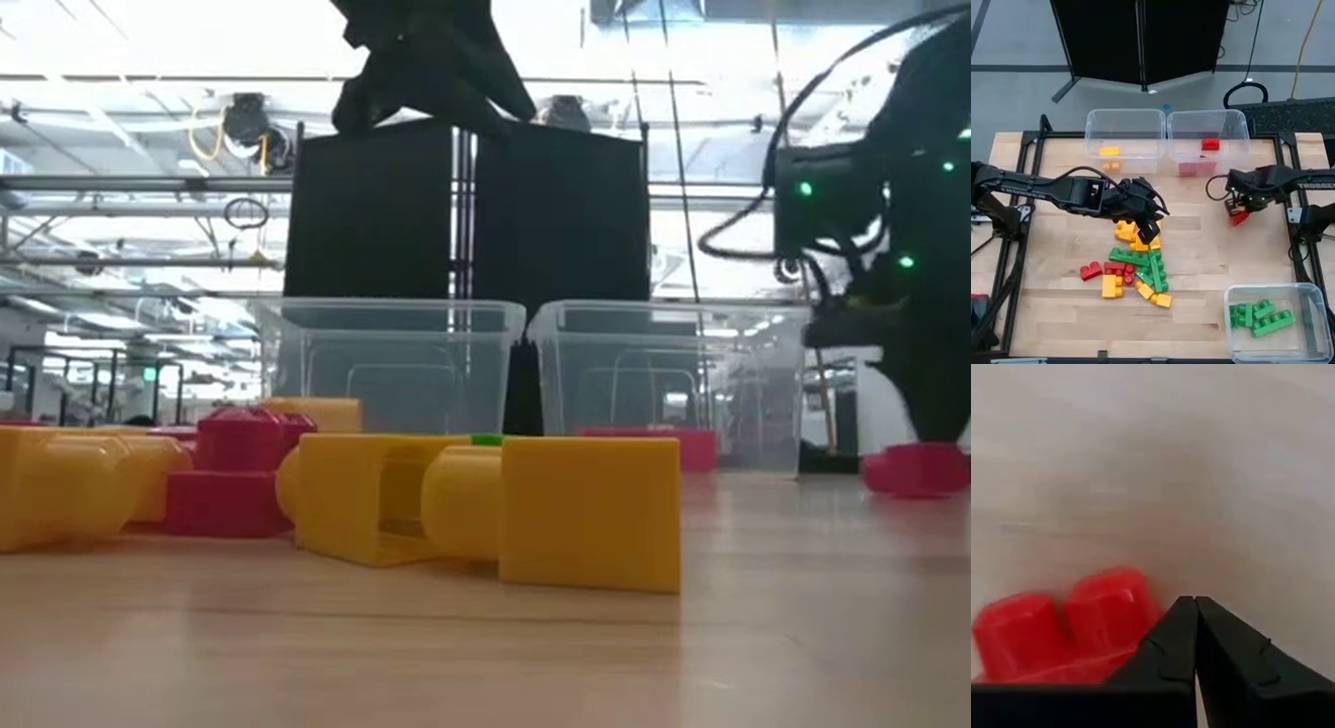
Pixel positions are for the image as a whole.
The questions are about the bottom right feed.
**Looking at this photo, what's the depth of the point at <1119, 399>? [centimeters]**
11.7

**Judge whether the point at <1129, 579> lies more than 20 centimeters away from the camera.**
No.

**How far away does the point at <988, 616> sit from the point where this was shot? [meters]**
0.112

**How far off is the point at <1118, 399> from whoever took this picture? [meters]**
0.117

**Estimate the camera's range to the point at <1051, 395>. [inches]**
4.6

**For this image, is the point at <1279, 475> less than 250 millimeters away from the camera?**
Yes.

